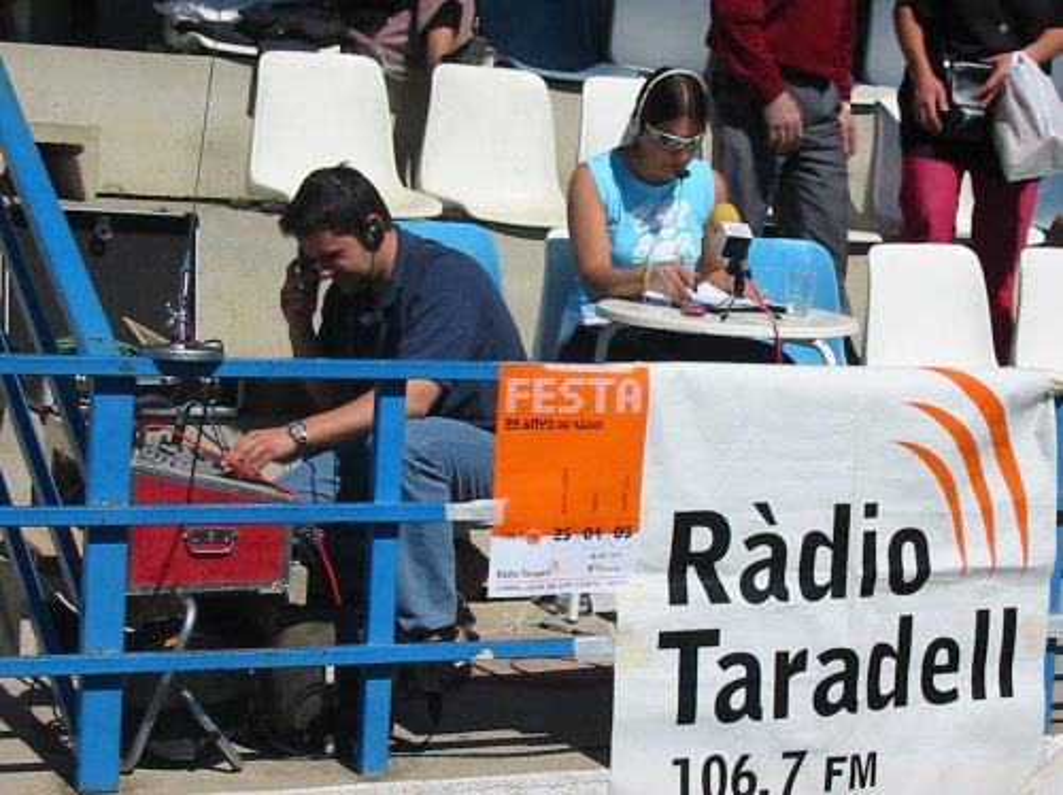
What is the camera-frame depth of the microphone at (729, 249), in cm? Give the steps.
Edges: (716, 203), (741, 298)
Actual size across the line of sight ≈ 28.0 cm
Size in pixels = √((741 − 716)² + (298 − 203)²) = 98 px
Focal length ≈ 3520 px
Depth = focal length × actual size ÷ size in pixels = 3520 × 28.0 ÷ 98 = 1005.7 cm
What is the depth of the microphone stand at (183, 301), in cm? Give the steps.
Edges: (191, 224), (221, 360)
Actual size across the line of sight ≈ 28.7 cm
Size in pixels = √((221 − 191)² + (360 − 224)²) = 139 px
Depth = focal length × actual size ÷ size in pixels = 3520 × 28.7 ÷ 139 = 726.8 cm
